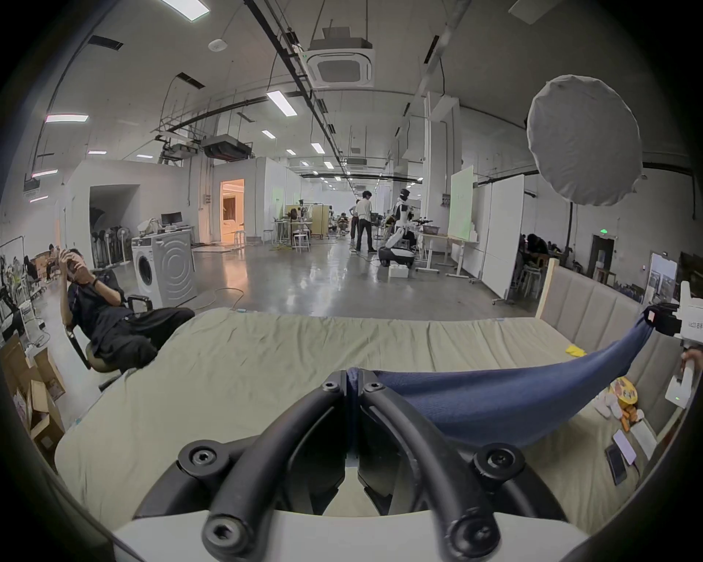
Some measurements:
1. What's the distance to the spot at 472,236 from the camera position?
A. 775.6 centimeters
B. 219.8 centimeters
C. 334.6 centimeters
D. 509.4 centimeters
C. 334.6 centimeters
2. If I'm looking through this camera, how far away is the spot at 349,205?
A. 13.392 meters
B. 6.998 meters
B. 6.998 meters
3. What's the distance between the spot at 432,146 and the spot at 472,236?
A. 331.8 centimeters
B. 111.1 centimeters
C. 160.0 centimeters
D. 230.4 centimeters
A. 331.8 centimeters
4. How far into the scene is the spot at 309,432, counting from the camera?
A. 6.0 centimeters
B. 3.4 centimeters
A. 6.0 centimeters
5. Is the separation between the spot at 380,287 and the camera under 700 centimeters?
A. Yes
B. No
A. Yes
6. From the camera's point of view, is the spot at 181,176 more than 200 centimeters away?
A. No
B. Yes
B. Yes
